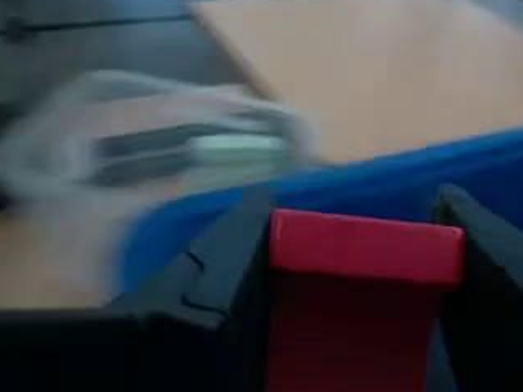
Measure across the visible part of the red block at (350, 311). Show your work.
Real size ≈ 2.6 cm
Opposite edges: (275, 309), (436, 314)
Size in pixels = √((436 − 275)² + (314 − 309)²) = 161 px
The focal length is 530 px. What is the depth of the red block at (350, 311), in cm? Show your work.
Depth = focal length × real size ÷ size in pixels = 530 × 2.6 ÷ 161 = 8.6 cm
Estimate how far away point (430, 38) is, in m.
1.148
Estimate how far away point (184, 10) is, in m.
2.539
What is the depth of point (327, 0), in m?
1.239
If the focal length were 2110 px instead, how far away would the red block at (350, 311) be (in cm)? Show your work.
Depth = focal length × real size ÷ size in pixels = 2110 × 2.6 ÷ 161 = 34.1 cm
